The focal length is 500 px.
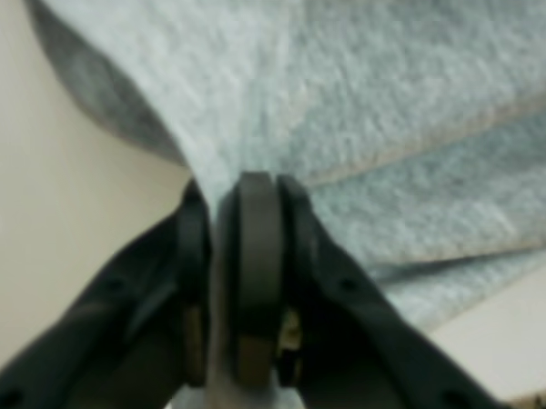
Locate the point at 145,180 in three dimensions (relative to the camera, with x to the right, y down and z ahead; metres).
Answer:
(-0.037, -0.007, 0.141)

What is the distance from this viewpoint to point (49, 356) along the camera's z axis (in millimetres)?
64

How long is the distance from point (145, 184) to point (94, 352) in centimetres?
8.0

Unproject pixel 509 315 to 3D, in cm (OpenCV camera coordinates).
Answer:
(7.0, 3.3, 15.0)

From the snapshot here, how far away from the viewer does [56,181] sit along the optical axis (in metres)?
0.141

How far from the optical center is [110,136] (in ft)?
0.452

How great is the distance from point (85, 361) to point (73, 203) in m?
0.088

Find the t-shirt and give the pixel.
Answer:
[422, 69]

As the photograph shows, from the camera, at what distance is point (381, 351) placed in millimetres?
69

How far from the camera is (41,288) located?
5.84 inches

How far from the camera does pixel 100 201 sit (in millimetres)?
142

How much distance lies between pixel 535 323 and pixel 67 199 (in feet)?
0.471

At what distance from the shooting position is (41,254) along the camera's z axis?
0.479 ft

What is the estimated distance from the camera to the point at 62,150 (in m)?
0.139
